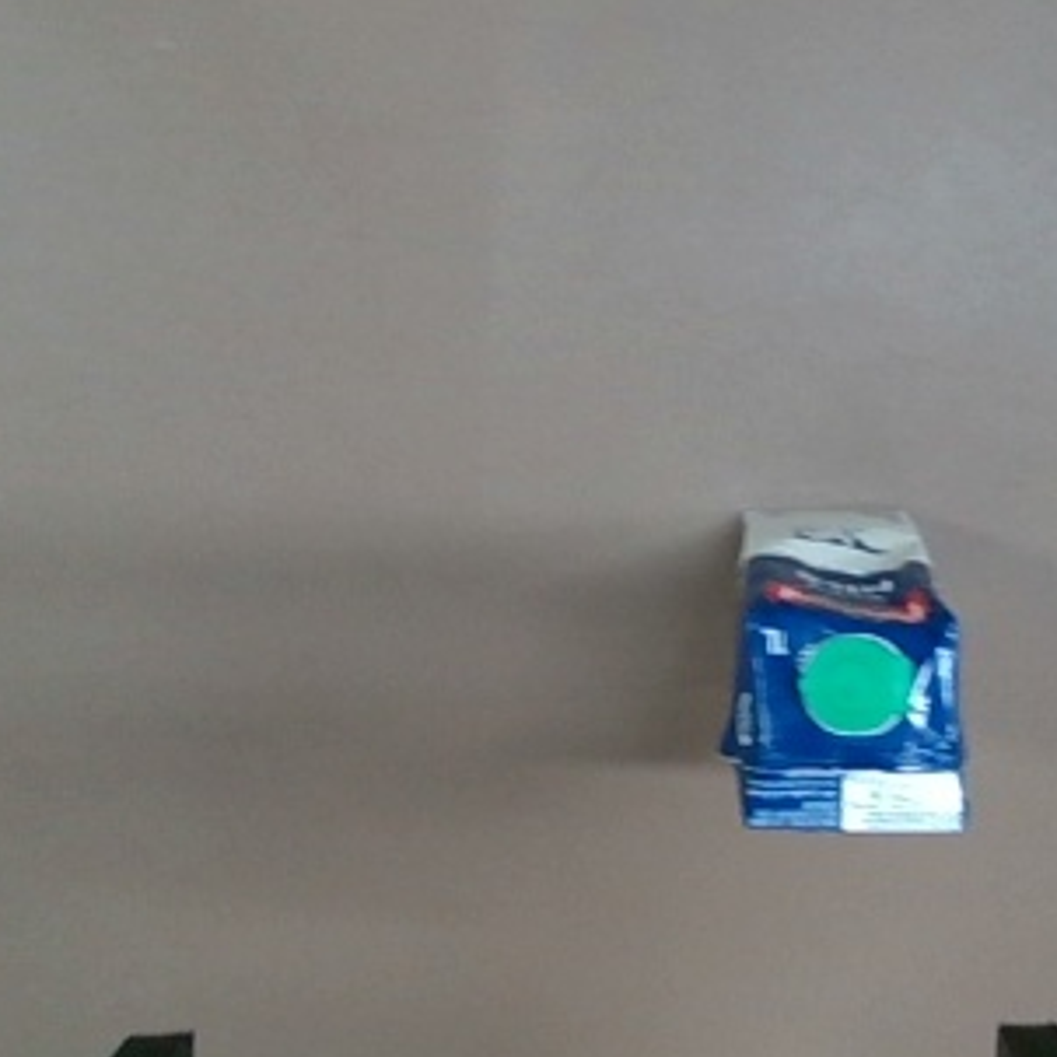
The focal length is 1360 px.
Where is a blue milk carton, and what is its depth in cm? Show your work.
Location: (845, 743)
Opposite edges: (736, 672), (957, 672)
Size in pixels = 957 − 736 = 221 px
Physical size ≈ 7.0 cm
Depth = focal length × physical size ÷ size in pixels = 1360 × 7.0 ÷ 221 = 43.1 cm
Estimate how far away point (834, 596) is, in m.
0.461
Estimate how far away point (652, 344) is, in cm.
61.0
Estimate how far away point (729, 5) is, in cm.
58.8
